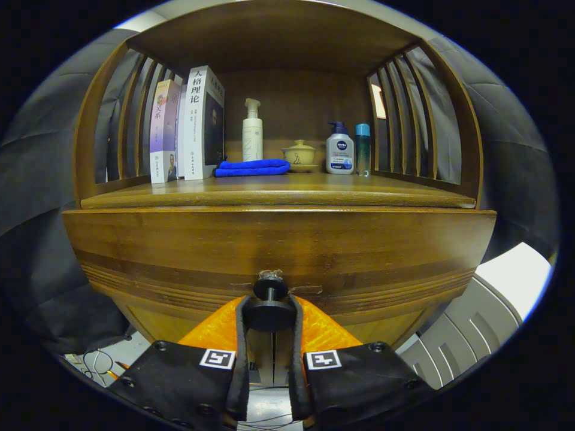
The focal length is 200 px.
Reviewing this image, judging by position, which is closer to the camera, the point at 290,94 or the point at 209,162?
the point at 209,162

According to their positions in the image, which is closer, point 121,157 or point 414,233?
point 414,233

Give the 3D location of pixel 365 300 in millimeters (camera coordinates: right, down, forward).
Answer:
(78, 94, 165)

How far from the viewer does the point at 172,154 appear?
0.307 meters

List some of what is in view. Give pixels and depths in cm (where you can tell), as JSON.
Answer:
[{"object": "small lidded pot", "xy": [299, 154], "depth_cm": 40.1}, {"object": "round black knob", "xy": [271, 305]}, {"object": "white pump bottle", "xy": [252, 131], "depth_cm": 37.5}, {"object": "folded blue cloth", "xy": [252, 167], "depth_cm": 34.3}, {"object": "countertop stand upright books", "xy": [186, 126], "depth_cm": 27.4}, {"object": "slim teal bottle", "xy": [362, 148], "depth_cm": 41.7}]

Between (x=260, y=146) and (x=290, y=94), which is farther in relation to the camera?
(x=290, y=94)

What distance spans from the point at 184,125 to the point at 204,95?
0.246ft

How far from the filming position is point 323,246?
5.78 inches

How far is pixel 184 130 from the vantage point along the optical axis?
0.904 ft

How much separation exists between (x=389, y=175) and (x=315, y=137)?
0.723 feet

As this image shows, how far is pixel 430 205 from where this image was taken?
177mm

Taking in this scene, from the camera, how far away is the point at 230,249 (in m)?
0.144

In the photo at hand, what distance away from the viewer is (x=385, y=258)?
153 mm

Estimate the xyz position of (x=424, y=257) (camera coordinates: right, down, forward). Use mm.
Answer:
(137, 46, 156)

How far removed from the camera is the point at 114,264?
14.7cm

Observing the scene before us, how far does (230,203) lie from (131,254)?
118 millimetres

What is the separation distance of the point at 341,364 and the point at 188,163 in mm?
354

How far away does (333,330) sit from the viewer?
9.1cm
